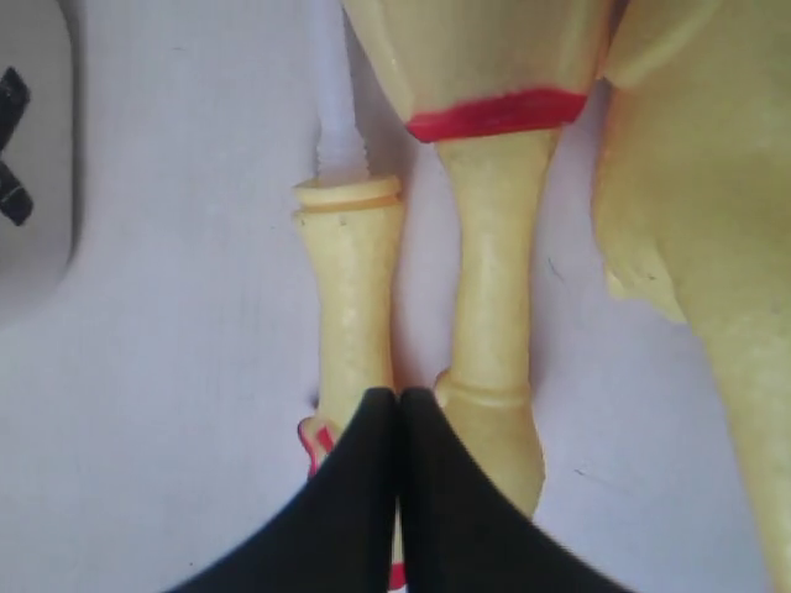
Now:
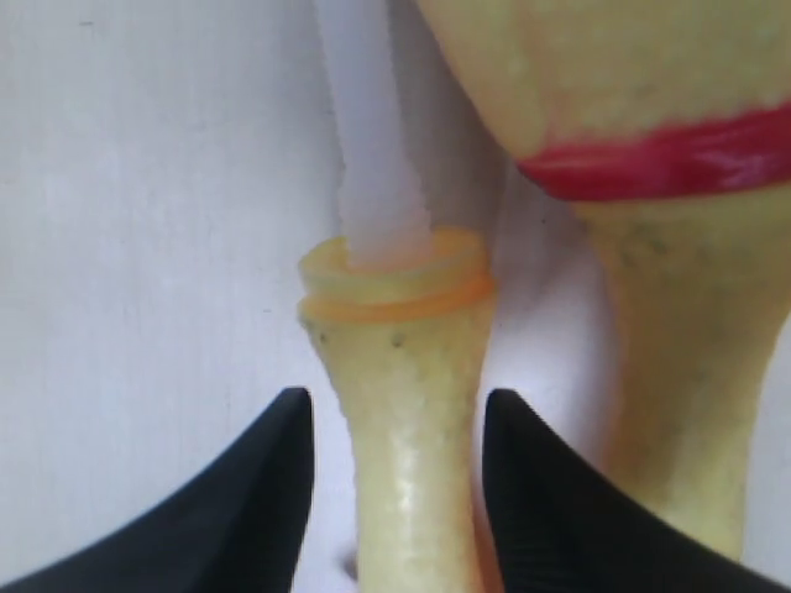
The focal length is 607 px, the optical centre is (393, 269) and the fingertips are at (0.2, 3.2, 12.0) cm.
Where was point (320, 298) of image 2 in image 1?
[303, 204]
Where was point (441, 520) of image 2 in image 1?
[368, 337]
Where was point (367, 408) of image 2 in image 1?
[326, 263]
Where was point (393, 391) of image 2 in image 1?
[340, 251]
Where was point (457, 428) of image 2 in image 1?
[378, 280]
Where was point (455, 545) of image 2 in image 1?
[376, 357]
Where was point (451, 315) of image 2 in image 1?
[373, 210]
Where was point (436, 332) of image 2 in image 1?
[365, 218]
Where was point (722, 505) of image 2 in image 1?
[508, 309]
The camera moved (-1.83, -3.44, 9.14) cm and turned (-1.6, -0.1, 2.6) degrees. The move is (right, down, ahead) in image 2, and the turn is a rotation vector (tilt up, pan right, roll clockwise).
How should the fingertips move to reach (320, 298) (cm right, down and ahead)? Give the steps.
Same point in image 1: (303, 204)
Lens distortion: small
With the camera's turn undone = (303, 204) rotated by (1.6, 0.1, -2.6) degrees = (301, 191)
Disparity in y = 191 - 298 = -107 px
Pixels from centre = 191 - 269 = -78 px
Depth = (focal length * move down - pixels from centre * move ahead) / disparity = (607 * (-3.44) - (-78) * 9.14) / (-107) = (-2088.08 - (-712.92)) / (-107) = -1375.16 / (-107) = 12.9 cm
Right of the camera = (x - centre x) * depth / focal length = (320 - 393) * 12.9 / 607 = -1.6 cm
Down from the camera = (y - centre y) * depth / focal length = (298 - 269) * 12.9 / 607 = 0.6 cm
Offset = (right, down, depth) - fingertips = (-1.6, 0.6, 12.9) - (0.2, 3.2, 12.0) = (-1.8, -2.6, 0.9) cm
Between the fingers? no
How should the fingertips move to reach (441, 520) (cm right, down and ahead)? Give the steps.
Same point in image 1: (368, 337)
Lens distortion: small
With the camera's turn undone = (368, 337) rotated by (1.6, 0.1, -2.6) degrees = (372, 321)
Disparity in y = 321 - 520 = -199 px
Pixels from centre = 321 - 269 = 52 px
Depth = (focal length * move down - pixels from centre * move ahead) / disparity = (607 * (-3.44) - 52 * 9.14) / (-199) = (-2088.08 - 475.28) / (-199) = -2563.36 / (-199) = 12.9 cm
Right of the camera = (x - centre x) * depth / focal length = (441 - 393) * 12.9 / 607 = 1.0 cm
Down from the camera = (y - centre y) * depth / focal length = (520 - 269) * 12.9 / 607 = 5.3 cm
Offset = (right, down, depth) - fingertips = (1.0, 5.3, 12.9) - (0.2, 3.2, 12.0) = (0.8, 2.1, 0.9) cm
Between the fingers? no
